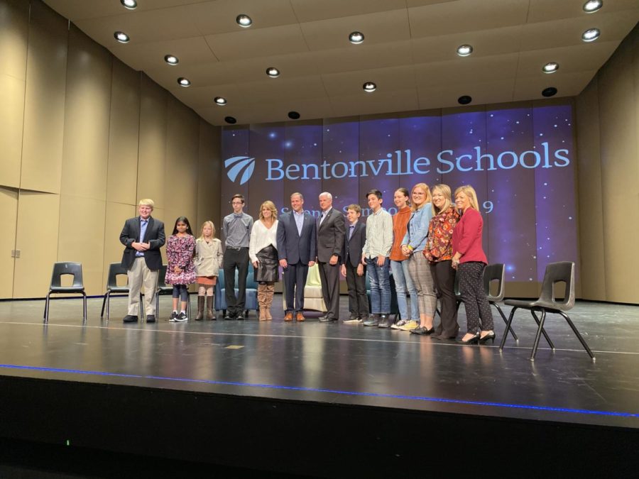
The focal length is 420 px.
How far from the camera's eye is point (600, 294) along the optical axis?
8.27m

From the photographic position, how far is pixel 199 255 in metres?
4.91

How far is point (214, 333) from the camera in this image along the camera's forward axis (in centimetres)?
364

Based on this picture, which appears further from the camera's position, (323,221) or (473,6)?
(473,6)

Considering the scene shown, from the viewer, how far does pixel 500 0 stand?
6.35m

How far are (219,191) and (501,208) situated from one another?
6.98 m

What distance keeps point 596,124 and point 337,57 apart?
5.27 meters

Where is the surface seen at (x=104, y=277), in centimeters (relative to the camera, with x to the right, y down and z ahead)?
(-396, 69, 782)

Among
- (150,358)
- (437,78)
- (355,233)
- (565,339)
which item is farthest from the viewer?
(437,78)

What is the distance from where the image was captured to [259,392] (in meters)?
1.64

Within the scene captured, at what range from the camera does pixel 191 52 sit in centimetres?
789

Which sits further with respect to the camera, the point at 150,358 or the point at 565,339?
the point at 565,339

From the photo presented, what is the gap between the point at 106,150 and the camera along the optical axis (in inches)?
311

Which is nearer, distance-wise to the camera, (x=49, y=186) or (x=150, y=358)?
(x=150, y=358)

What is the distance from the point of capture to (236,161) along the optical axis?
11.2 m

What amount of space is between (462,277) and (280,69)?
6.68 metres

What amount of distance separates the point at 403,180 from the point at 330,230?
5.84m

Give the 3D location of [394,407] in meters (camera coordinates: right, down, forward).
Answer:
(0.26, 0.58, 1.45)

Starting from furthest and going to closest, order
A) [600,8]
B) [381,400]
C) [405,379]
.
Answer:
[600,8]
[405,379]
[381,400]

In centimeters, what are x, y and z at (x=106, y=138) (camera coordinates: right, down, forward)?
(-398, -190, 793)

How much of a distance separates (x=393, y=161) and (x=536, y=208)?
3327 millimetres

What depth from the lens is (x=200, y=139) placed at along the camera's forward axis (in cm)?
1075

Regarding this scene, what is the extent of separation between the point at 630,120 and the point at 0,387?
28.7ft
